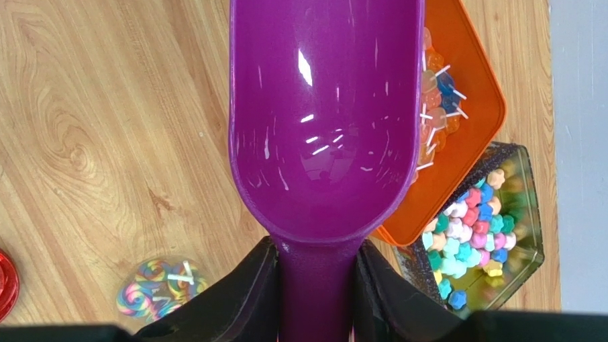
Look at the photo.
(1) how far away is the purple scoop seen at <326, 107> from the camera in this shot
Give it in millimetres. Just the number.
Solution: 115
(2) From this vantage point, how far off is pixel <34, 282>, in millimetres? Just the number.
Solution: 293
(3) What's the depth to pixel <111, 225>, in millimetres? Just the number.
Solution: 312
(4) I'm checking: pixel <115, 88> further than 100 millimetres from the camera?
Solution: yes
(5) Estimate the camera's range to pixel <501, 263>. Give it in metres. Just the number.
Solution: 0.537
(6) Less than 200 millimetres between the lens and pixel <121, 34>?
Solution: no
